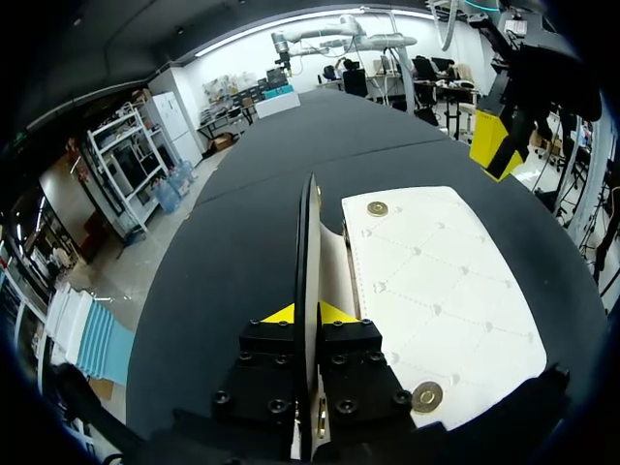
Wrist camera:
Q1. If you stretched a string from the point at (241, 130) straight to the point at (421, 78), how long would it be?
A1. The distance is about 4190 mm.

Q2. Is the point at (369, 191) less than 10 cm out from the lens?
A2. No.

